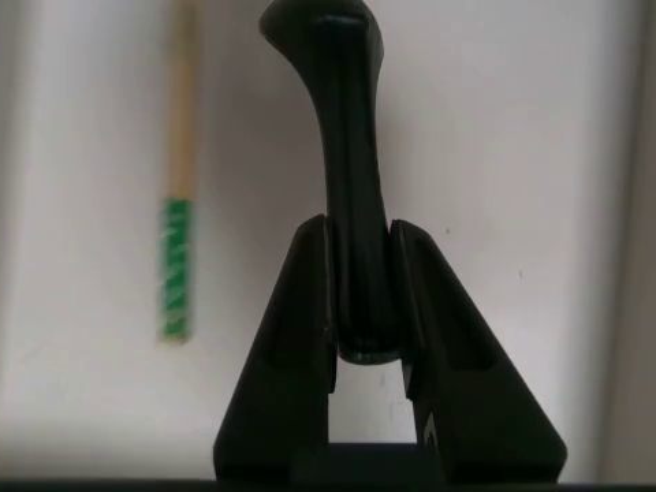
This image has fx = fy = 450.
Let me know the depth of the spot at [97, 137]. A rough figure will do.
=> about 23 centimetres
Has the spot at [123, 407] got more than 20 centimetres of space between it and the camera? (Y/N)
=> Y
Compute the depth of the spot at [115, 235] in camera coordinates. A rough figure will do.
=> about 24 centimetres
